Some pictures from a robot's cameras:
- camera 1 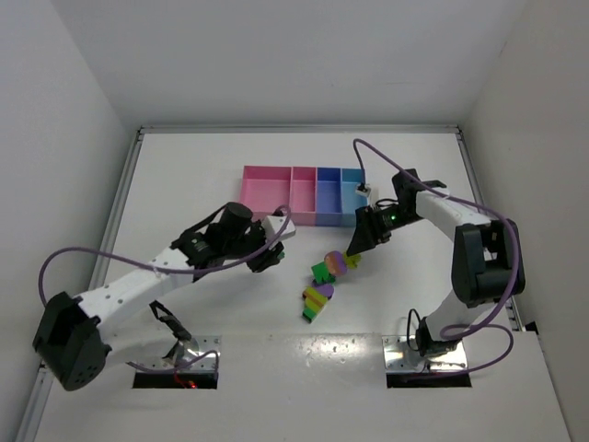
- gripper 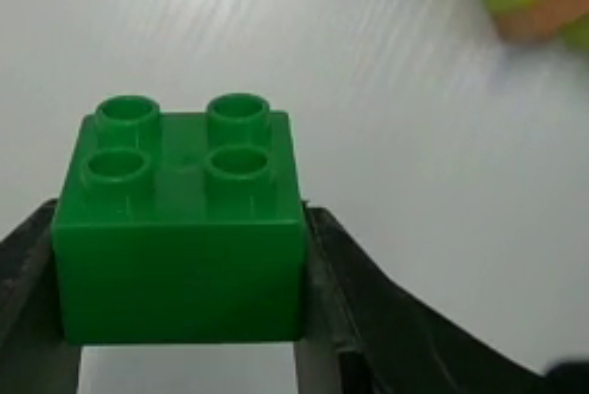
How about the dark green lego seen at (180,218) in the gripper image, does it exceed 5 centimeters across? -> No
